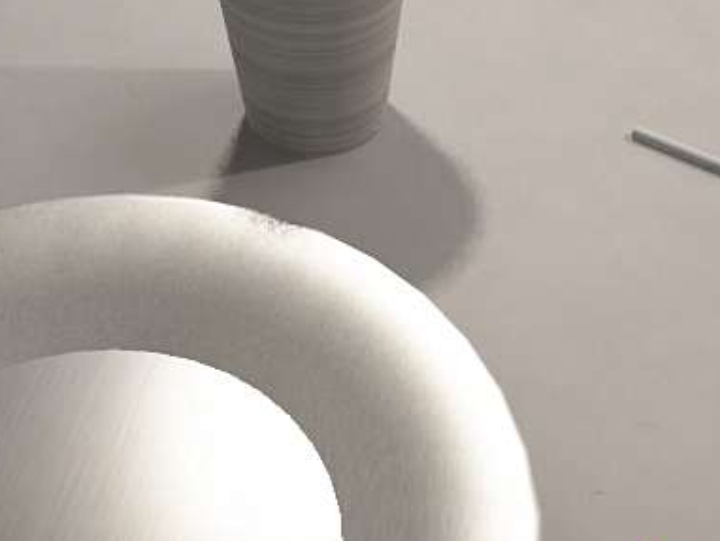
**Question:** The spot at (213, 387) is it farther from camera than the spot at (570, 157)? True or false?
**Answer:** False

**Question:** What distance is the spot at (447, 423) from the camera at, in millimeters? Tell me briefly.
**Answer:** The camera depth at the spot at (447, 423) is 358 mm.

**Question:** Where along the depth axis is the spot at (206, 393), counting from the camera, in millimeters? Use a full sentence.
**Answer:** From the viewpoint of this photo, the spot at (206, 393) is 383 mm away.

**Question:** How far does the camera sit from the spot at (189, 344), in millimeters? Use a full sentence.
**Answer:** The distance from the camera to the spot at (189, 344) is 396 mm.

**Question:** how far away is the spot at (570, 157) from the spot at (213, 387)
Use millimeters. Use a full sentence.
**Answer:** The 3D distance between the spot at (213, 387) and the spot at (570, 157) comes to 178 mm.

